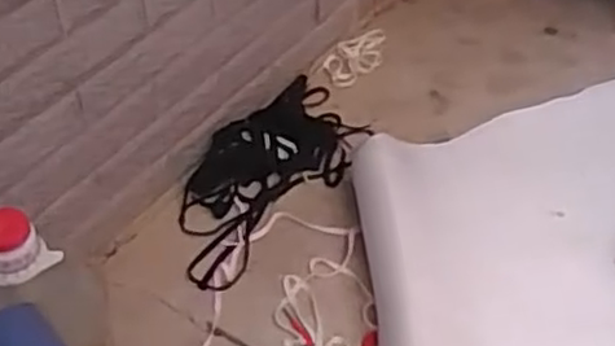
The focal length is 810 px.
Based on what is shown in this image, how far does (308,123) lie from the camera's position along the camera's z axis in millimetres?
1275

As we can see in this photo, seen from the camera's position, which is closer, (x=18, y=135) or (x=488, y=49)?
(x=18, y=135)

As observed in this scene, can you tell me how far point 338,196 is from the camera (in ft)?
3.843

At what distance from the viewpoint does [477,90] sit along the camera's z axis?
1351 millimetres

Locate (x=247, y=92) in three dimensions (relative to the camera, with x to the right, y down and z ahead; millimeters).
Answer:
(-89, -120, 1208)

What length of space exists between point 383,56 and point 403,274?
47.2cm

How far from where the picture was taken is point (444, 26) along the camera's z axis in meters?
1.493

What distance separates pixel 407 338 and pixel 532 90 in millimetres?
546

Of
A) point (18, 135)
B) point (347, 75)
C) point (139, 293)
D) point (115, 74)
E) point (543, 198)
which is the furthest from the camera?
point (347, 75)

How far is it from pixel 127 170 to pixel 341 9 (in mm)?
503

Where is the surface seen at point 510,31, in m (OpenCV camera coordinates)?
(0.352, -0.248, 1.468)

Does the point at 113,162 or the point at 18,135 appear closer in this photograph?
the point at 18,135

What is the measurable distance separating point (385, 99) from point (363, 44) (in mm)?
130

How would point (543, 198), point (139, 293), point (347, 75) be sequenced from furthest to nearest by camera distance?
point (347, 75) → point (543, 198) → point (139, 293)

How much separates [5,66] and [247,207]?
0.448m

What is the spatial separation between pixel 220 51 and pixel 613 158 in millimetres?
581

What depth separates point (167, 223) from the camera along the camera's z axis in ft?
3.685

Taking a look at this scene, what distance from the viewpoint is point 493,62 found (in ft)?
4.637

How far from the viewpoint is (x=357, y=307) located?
1036 millimetres

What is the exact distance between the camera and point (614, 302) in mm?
1054

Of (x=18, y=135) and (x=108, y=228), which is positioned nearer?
(x=18, y=135)

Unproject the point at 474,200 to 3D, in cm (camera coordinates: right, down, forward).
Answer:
(22.5, 3.6, 114.8)

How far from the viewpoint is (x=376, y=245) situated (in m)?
1.095
